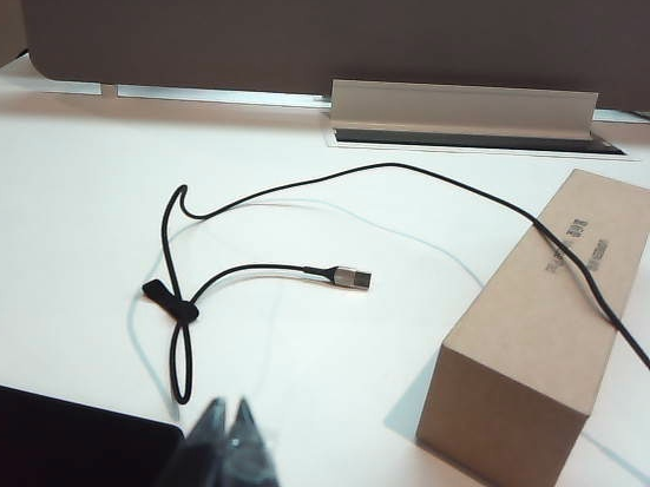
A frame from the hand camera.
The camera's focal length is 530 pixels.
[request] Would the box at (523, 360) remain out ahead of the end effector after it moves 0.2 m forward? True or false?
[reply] false
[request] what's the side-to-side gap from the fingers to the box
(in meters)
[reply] 0.120 m to the right
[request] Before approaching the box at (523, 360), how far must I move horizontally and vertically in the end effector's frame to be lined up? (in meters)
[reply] 0.120 m to the right, 0.105 m down
